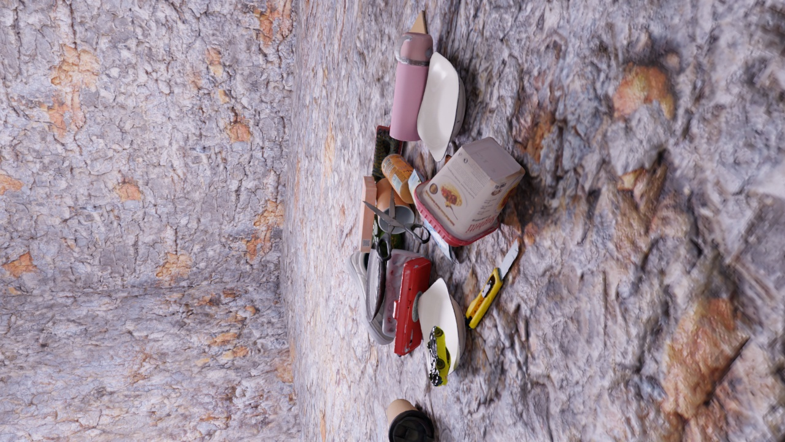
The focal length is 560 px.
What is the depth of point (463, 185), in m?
0.74
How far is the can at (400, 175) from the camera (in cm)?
117.9
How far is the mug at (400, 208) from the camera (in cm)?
124.1
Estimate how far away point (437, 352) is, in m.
0.94
